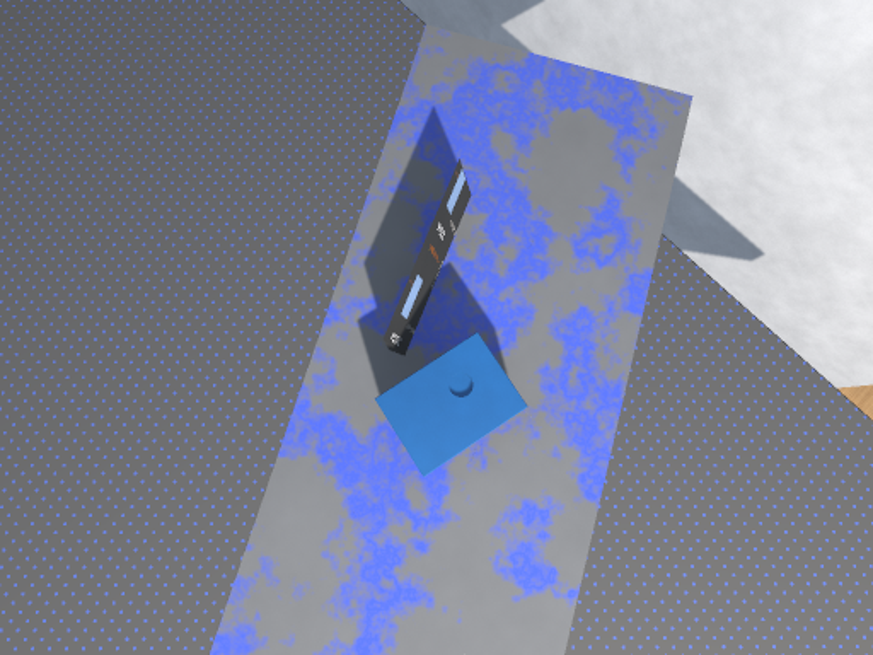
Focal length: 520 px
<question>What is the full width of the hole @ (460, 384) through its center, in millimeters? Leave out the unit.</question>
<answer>16</answer>
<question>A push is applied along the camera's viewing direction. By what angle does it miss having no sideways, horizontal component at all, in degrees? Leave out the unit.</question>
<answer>11</answer>
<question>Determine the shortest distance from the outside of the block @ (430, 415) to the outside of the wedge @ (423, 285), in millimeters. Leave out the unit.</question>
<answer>19</answer>
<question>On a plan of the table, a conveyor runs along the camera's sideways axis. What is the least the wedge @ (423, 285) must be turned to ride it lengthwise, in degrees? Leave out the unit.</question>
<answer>68</answer>
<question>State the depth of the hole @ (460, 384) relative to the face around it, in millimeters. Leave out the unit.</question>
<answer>3</answer>
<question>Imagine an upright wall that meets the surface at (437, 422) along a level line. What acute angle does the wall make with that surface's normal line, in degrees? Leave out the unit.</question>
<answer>0</answer>
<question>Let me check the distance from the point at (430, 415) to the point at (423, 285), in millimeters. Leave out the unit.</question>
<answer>98</answer>
